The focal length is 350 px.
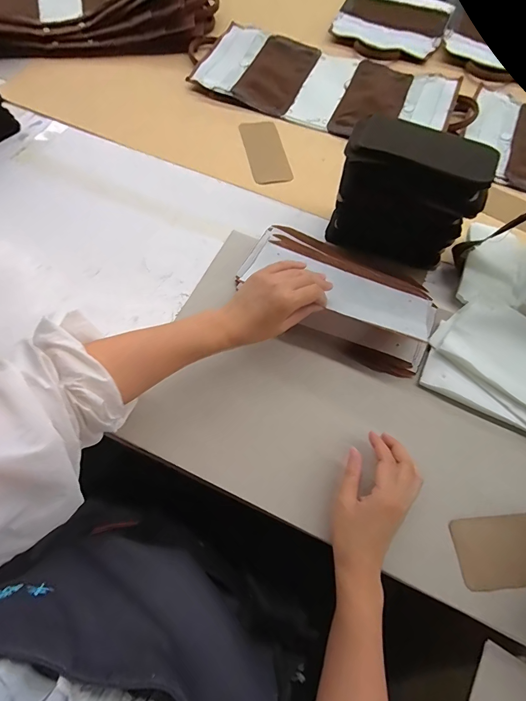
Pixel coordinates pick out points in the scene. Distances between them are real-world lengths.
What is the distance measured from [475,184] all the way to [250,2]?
2.491 ft

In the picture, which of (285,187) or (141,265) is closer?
(141,265)

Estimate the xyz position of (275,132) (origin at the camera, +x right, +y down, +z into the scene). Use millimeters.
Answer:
(24, -421, 676)

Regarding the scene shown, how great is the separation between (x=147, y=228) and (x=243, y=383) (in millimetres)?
308

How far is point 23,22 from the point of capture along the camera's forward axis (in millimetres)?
711

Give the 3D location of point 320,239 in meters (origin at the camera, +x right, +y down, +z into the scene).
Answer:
(0.094, -0.182, 0.574)

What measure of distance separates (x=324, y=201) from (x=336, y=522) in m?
0.51

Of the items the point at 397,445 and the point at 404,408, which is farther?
the point at 404,408

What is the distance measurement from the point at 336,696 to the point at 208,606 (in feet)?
0.45

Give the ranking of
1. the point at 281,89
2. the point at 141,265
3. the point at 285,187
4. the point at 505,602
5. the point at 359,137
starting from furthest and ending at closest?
1. the point at 281,89
2. the point at 285,187
3. the point at 141,265
4. the point at 359,137
5. the point at 505,602

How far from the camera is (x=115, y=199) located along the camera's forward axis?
0.60 m

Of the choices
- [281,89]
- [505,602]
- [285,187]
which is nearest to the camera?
[505,602]

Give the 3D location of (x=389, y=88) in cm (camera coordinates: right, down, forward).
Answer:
(26.0, -53.9, 72.1)

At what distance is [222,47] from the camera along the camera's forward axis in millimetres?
752

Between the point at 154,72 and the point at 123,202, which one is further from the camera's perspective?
the point at 154,72

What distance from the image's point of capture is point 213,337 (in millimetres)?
403

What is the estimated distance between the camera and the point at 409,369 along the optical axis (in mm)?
479

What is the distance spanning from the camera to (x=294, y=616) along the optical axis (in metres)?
0.50

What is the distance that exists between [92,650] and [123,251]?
1.633 feet

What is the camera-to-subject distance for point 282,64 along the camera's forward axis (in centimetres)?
75.4

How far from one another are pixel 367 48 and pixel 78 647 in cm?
107.9

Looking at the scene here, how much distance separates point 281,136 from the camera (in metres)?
0.67

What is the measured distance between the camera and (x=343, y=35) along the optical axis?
792mm
